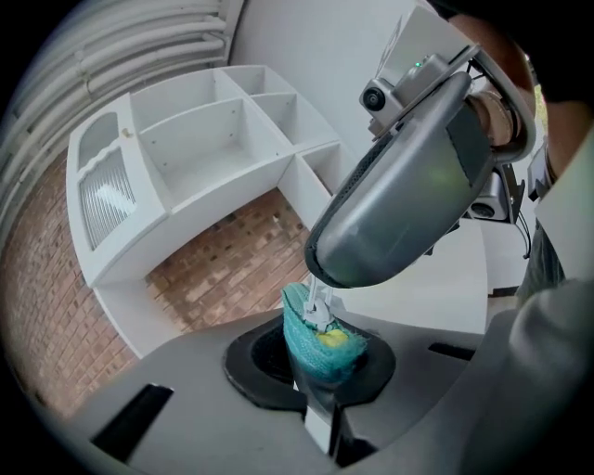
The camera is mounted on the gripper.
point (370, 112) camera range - 0.098 meters.
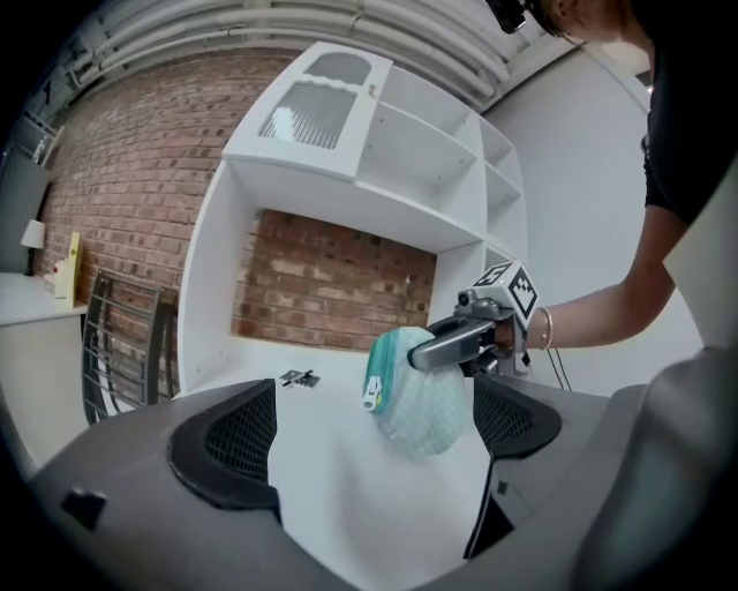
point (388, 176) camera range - 0.622 meters.
